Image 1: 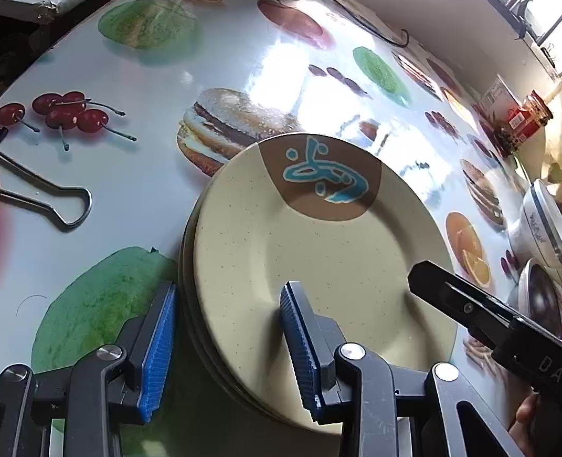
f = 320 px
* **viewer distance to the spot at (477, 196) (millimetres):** 325
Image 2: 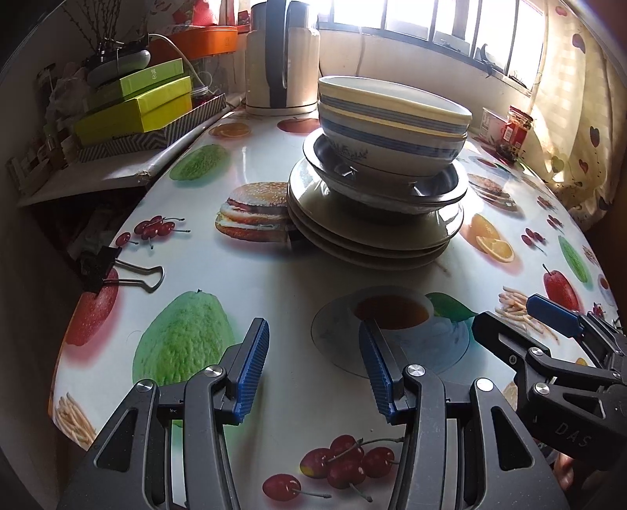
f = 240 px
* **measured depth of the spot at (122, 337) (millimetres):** 124
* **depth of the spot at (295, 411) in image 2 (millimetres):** 110
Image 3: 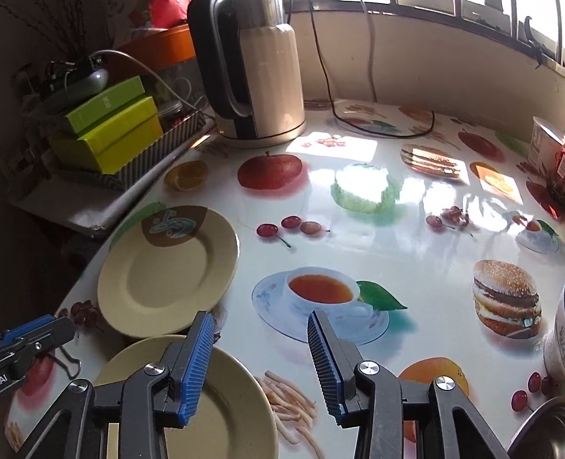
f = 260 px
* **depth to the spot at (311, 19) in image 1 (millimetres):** 337
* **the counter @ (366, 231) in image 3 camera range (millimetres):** 242
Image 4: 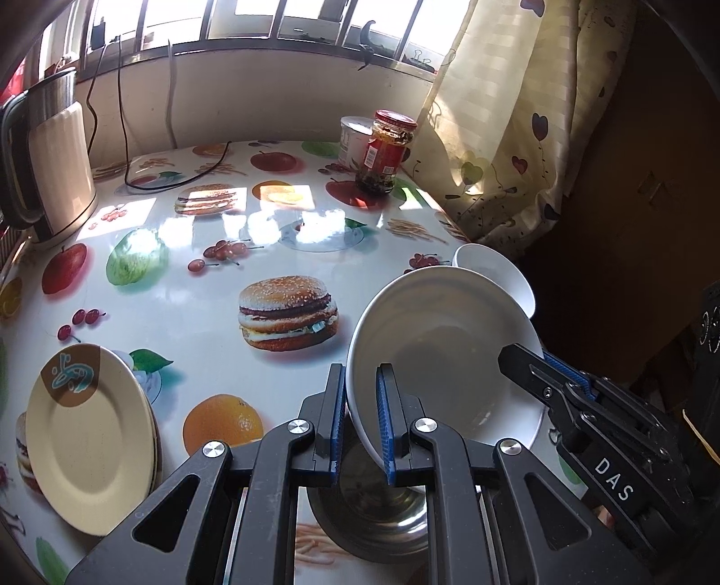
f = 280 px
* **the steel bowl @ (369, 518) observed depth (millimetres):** 158
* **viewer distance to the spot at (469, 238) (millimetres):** 582
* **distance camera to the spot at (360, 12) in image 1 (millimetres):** 470
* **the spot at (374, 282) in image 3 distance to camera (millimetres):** 204
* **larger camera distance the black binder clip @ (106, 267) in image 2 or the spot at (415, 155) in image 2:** black binder clip @ (106, 267) in image 2
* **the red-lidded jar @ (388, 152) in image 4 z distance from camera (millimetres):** 362
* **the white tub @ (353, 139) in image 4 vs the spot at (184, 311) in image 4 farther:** white tub @ (353, 139) in image 4
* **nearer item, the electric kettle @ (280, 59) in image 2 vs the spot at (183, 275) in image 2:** spot at (183, 275) in image 2
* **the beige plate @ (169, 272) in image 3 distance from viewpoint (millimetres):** 223
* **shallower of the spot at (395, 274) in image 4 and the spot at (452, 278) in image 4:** spot at (452, 278) in image 4
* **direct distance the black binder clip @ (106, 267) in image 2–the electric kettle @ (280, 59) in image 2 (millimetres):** 343
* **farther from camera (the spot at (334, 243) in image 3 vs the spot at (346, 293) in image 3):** spot at (334, 243) in image 3
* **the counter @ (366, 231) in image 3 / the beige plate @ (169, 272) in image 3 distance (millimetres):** 187
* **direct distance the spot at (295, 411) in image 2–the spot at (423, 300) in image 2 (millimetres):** 111
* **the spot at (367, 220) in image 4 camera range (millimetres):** 372
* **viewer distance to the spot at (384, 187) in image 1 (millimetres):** 178
